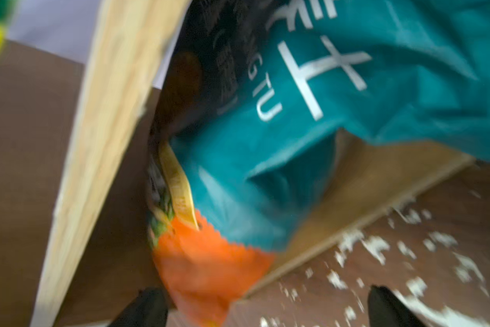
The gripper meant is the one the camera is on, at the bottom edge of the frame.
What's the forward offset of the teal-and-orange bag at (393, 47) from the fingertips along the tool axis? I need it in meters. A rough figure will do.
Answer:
About 0.03 m.
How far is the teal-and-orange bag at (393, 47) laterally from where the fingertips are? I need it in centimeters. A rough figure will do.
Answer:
4 cm to the right or so.
